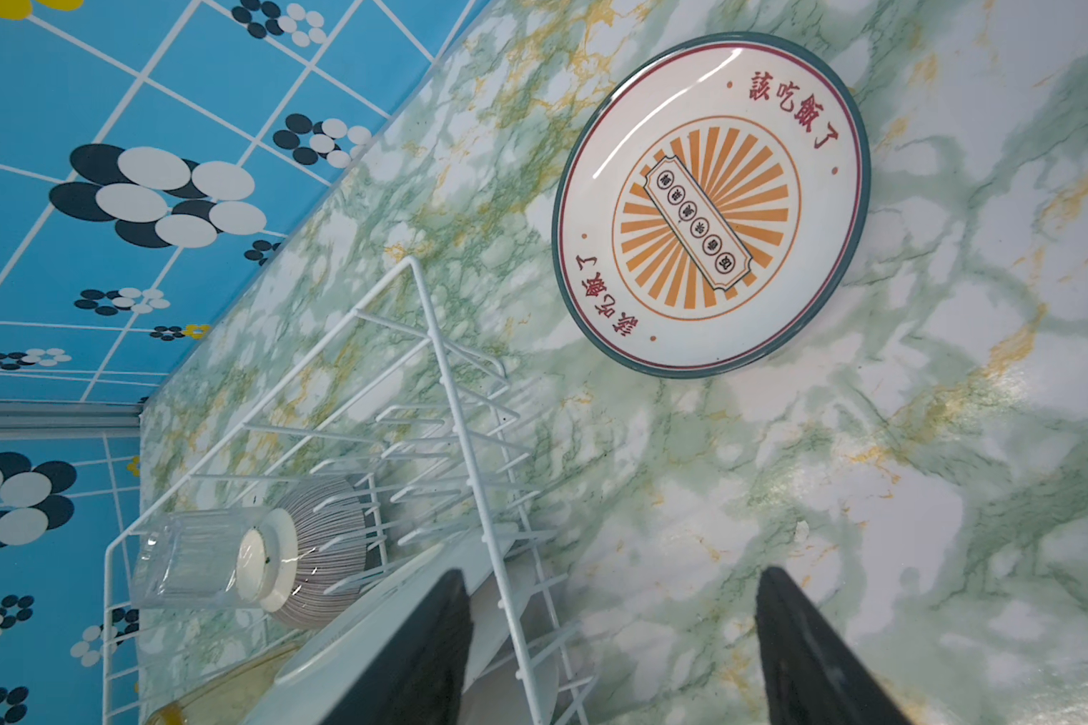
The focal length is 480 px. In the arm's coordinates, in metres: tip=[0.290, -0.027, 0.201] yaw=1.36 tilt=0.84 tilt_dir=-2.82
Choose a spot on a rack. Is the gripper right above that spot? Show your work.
Rack: at (422, 447)
Spot straight below the gripper: (784, 495)
Error right in the picture ≈ -0.297 m
Error up in the picture ≈ 0.021 m
Picture right, in the arm's axes = (cos(yaw), sin(yaw)) = (cos(1.36), sin(1.36)) = (0.209, 0.978)
Picture up, in the arm's axes = (-sin(yaw), cos(yaw)) = (-0.978, 0.209)
Move = error right × picture right + error up × picture up = -0.297 × (0.209, 0.978) + 0.021 × (-0.978, 0.209) = (-0.083, -0.286) m
Goal = tip + move = (0.290, -0.027) + (-0.083, -0.286) = (0.207, -0.313) m
Distance to move = √((-0.083)² + (-0.286)²) = 0.298 m
Lined up (within 0.02 m)? 0.298 ≥ 0.02, so no
